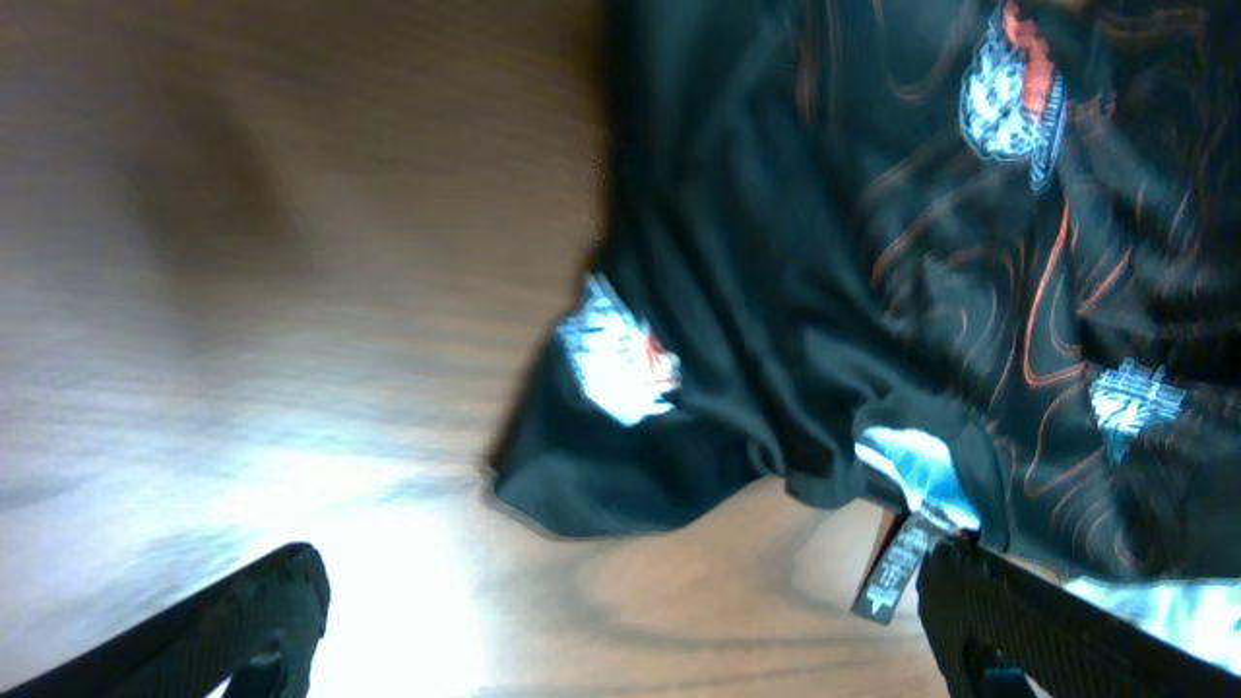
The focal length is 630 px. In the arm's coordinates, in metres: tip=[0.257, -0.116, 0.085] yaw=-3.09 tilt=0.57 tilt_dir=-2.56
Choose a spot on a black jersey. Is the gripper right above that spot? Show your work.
Black jersey: pixel (923, 202)
Spot straight below the gripper: (454, 414)
Offset right in the picture ≈ 0.178 m
Offset up in the picture ≈ 0.065 m
Picture right, in the arm's axes = (cos(yaw), sin(yaw)) = (cos(-3.09), sin(-3.09)) = (-0.999, -0.052)
Picture up, in the arm's axes = (-sin(yaw), cos(yaw)) = (0.052, -0.999)
Move = offset right × picture right + offset up × picture up = 0.178 × (-0.999, -0.052) + 0.065 × (0.052, -0.999) = (-0.174, -0.074) m
Goal = tip + move = (0.257, -0.116) + (-0.174, -0.074) = (0.083, -0.190) m
Distance to move = √((-0.174)² + (-0.074)²) = 0.189 m
Lined up (within 0.02 m)? 0.189 ≥ 0.02, so no
